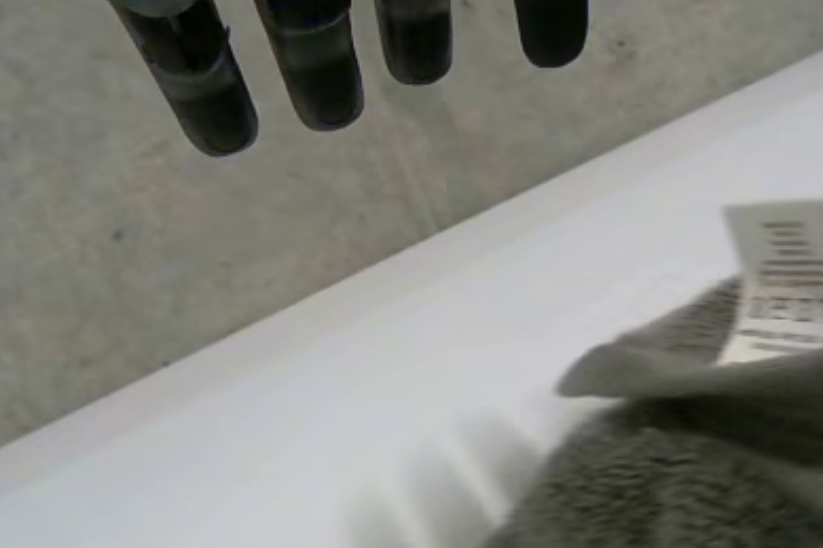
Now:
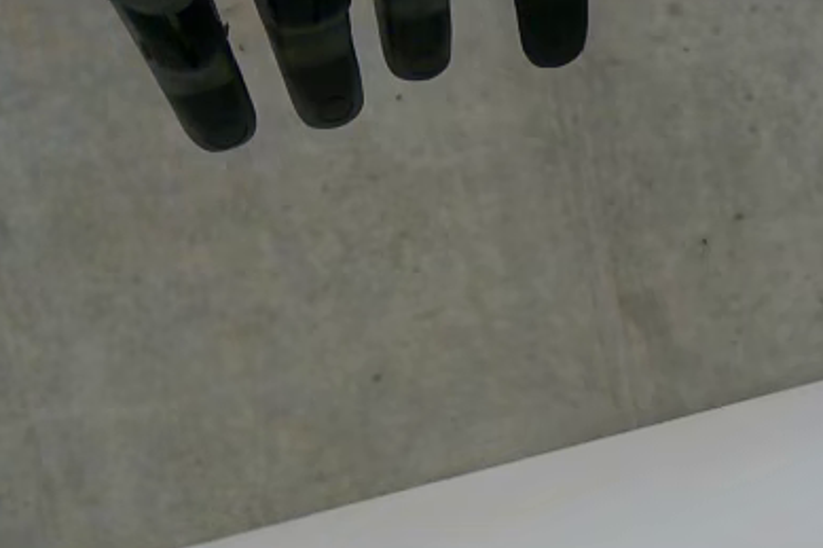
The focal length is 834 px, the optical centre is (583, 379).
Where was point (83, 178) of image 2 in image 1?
out of view
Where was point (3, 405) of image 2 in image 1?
out of view
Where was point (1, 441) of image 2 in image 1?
out of view
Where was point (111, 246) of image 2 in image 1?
out of view
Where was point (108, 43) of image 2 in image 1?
out of view
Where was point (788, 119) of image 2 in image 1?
out of view
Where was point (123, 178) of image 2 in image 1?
out of view
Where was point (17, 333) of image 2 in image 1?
out of view
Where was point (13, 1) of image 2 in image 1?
out of view
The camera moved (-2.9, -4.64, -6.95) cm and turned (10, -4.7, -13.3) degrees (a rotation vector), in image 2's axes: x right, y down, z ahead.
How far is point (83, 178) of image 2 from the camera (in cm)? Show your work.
Match in image 1: out of view, so can't triangulate
Depth by eye ≈ 62.8 cm
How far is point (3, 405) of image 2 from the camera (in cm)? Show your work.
Match in image 1: out of view, so can't triangulate
Depth by eye ≈ 63.8 cm
